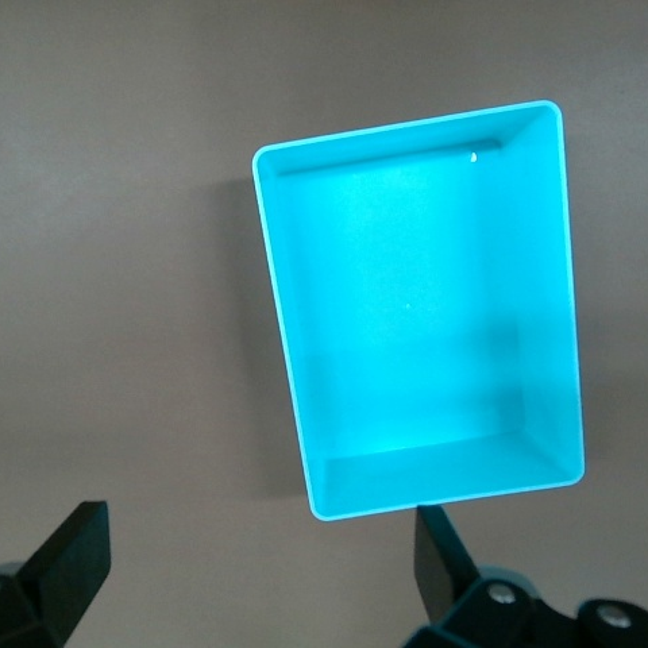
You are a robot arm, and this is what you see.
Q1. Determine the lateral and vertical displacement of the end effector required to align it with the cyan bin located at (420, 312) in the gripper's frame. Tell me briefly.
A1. About 0.131 m to the right and 0.032 m up.

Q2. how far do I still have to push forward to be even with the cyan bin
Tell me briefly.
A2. Something like 0.356 m.

